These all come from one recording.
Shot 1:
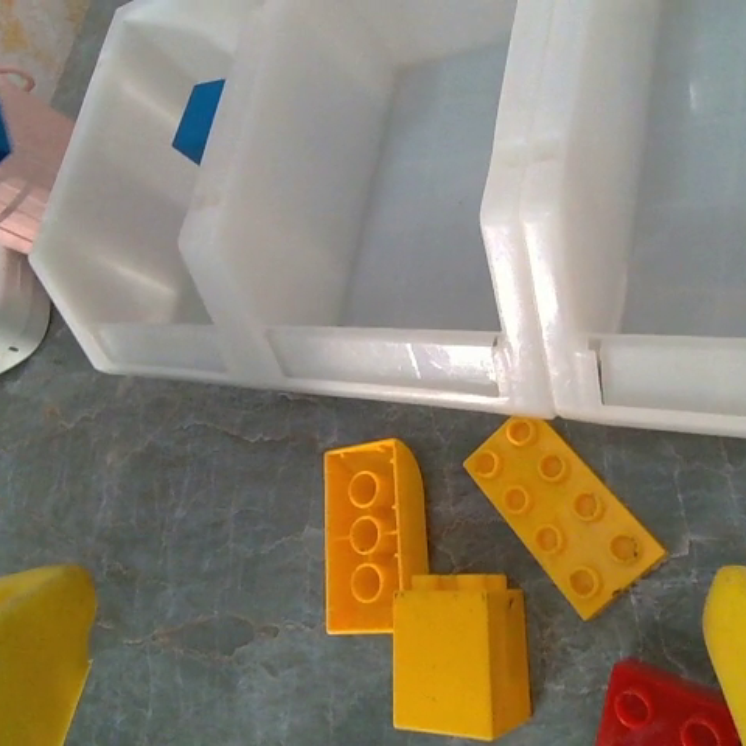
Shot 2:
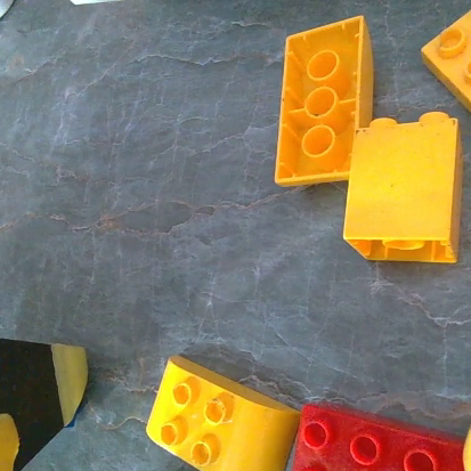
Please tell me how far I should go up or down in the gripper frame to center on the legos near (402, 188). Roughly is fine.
up 0.04 m
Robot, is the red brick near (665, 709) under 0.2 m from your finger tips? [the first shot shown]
yes
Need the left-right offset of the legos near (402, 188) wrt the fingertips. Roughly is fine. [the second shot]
right 0.05 m
